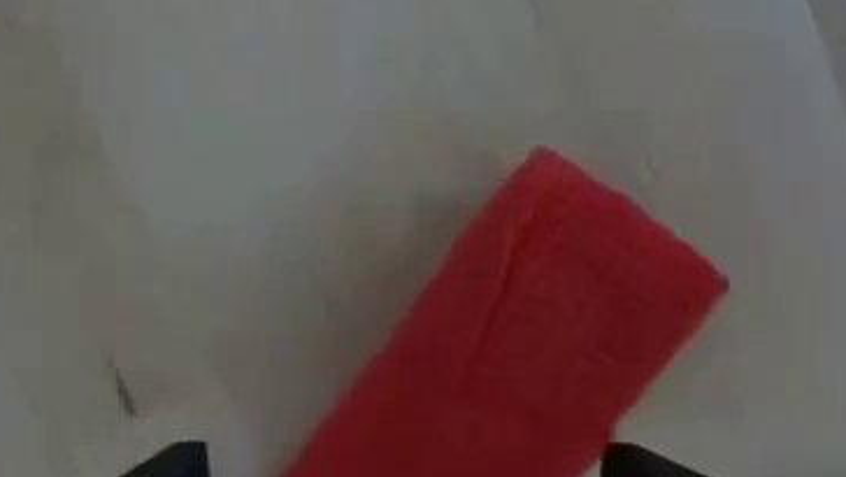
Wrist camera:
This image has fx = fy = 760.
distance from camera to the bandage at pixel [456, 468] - 0.12 meters
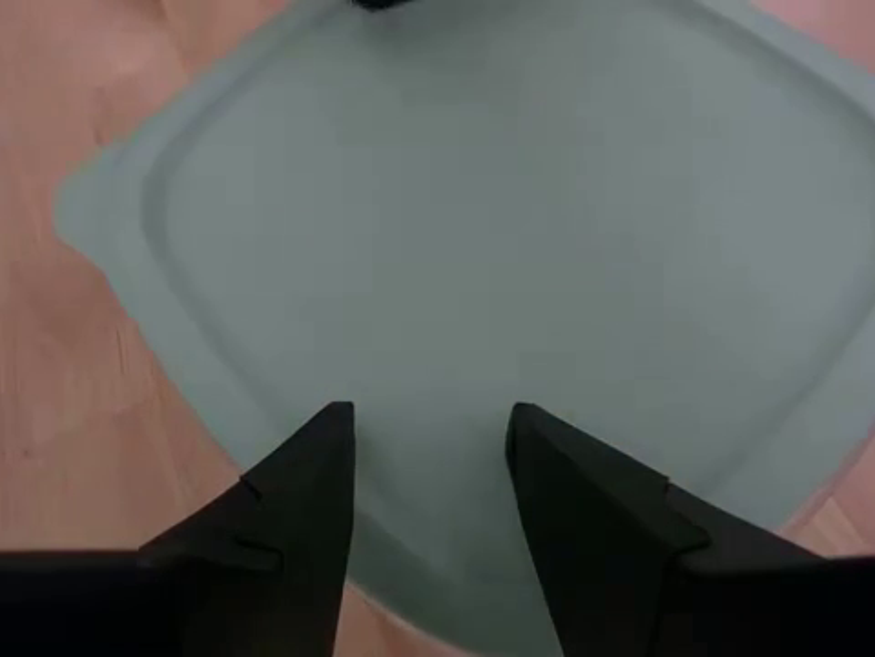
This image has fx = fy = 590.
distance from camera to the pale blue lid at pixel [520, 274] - 0.15 meters
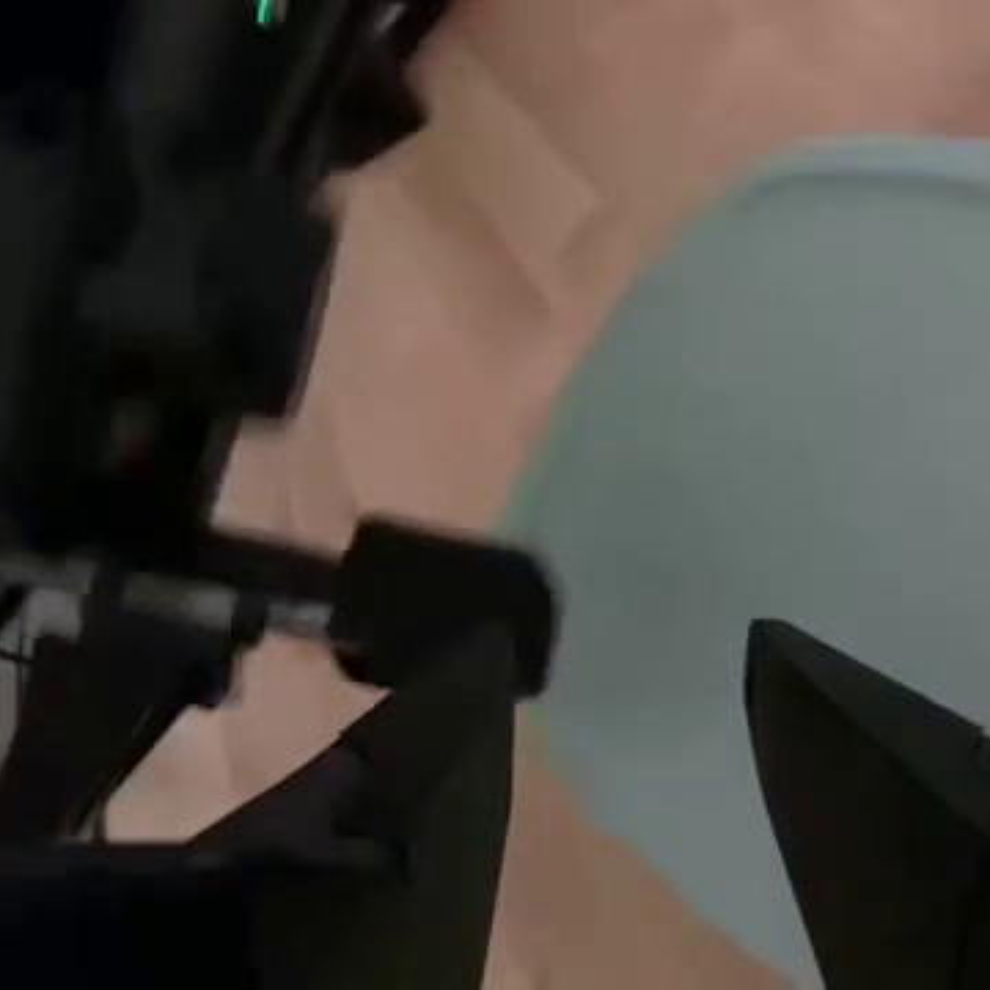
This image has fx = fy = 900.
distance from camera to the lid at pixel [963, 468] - 0.23 meters
